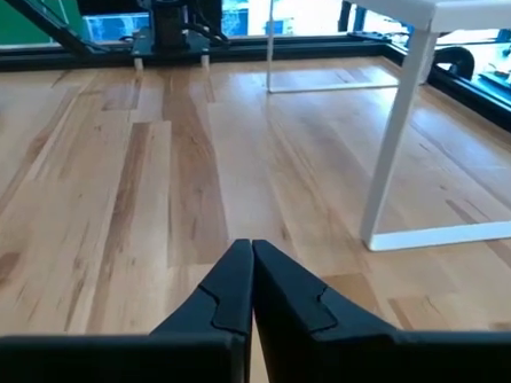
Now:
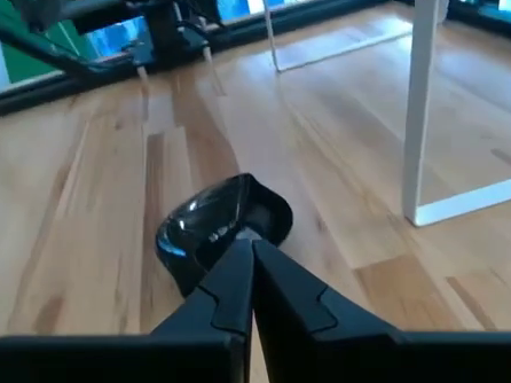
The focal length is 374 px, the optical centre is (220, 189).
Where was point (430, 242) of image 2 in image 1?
[380, 266]
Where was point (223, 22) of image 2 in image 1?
[226, 36]
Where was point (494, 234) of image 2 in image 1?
[435, 269]
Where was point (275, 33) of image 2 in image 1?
[273, 57]
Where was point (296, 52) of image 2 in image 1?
[288, 79]
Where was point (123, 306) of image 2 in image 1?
[81, 273]
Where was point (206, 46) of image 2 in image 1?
[206, 54]
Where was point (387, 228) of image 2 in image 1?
[344, 248]
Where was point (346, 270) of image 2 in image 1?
hidden
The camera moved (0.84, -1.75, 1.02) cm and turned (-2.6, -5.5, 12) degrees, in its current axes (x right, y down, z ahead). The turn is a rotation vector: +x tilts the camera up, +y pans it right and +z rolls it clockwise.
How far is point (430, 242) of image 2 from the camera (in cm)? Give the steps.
Same point in image 1: (380, 266)
Lens distortion: small
With the camera's turn undone = (380, 266) rotated by (2.6, 5.5, -12) degrees = (435, 212)
Shift in y = 212 − 242 = -30 px
Pixels from centre = 212 − 189 = 23 px
Depth = (focal length × move down − pixels from centre × move ahead) / shift = (374 × (-1.75) − 23 × 1.02) / (-30) = (-654.5 − 23.46) / (-30) = -677.96 / (-30) = 22.6 cm
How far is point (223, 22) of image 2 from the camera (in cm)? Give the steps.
Same point in image 1: (226, 36)
Lens distortion: small
With the camera's turn undone = (226, 36) rotated by (2.6, 5.5, -12) degrees = (228, 14)
Shift in y = 14 − 22 = -8 px, too small to triangulate
Depth ≈ 65.2 cm
